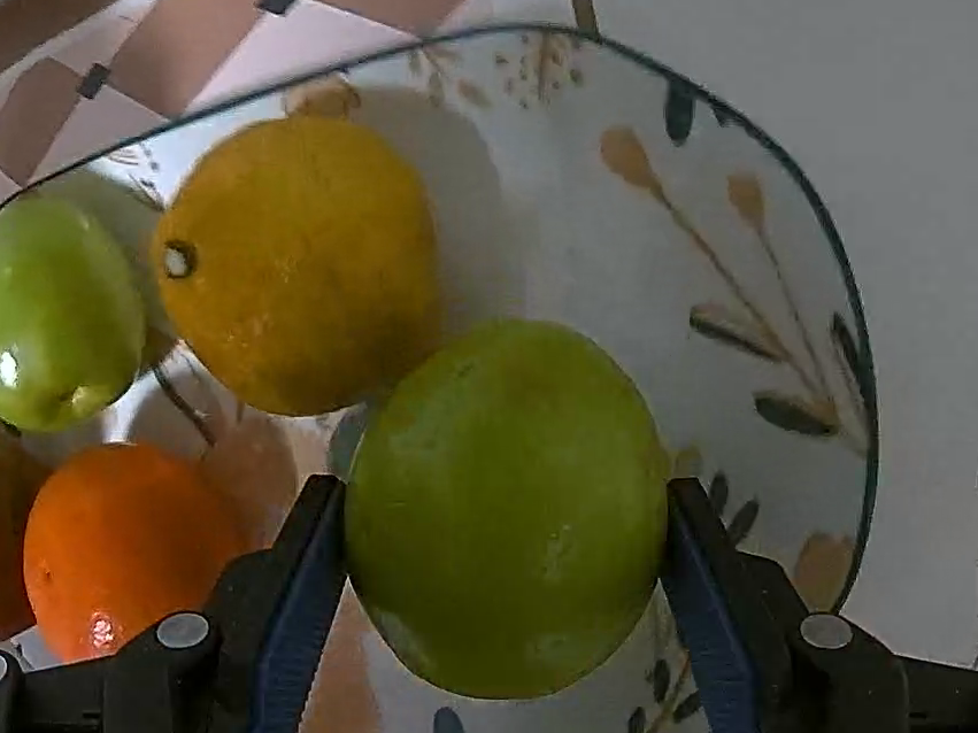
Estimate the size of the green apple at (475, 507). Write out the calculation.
Actual span ≈ 4.8 cm
Edges: (346, 501), (665, 516)
Apparent span = √((665 − 346)² + (516 − 501)²) = 319 px
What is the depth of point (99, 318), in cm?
14.6
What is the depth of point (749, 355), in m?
0.13
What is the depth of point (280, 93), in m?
0.15
